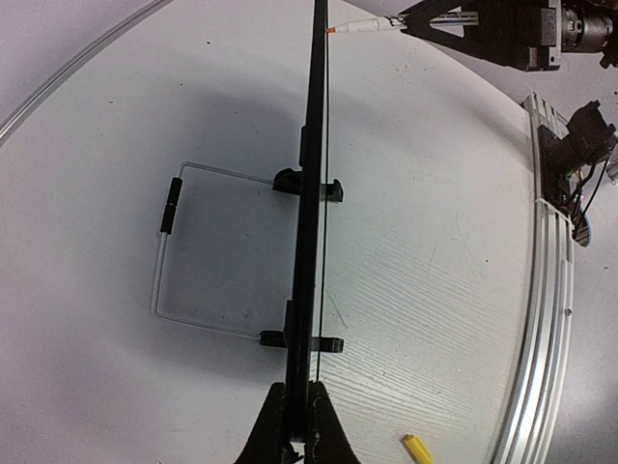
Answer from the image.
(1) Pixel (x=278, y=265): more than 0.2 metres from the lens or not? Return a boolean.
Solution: true
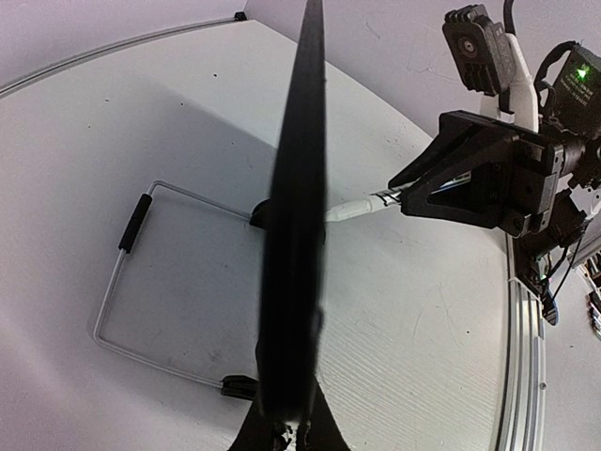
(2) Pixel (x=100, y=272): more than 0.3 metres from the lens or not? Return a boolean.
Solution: false
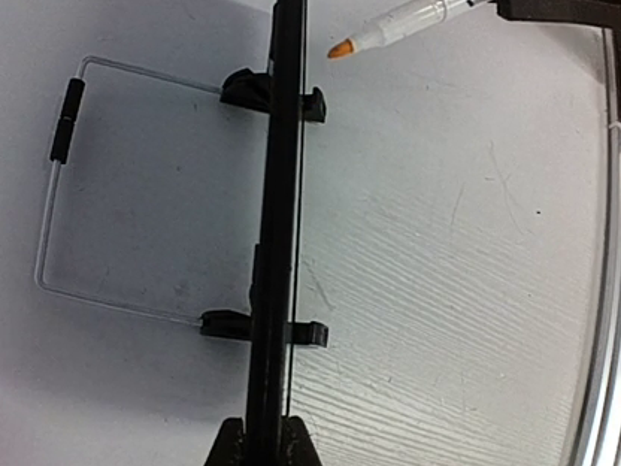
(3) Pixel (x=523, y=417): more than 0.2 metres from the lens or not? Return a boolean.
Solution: true
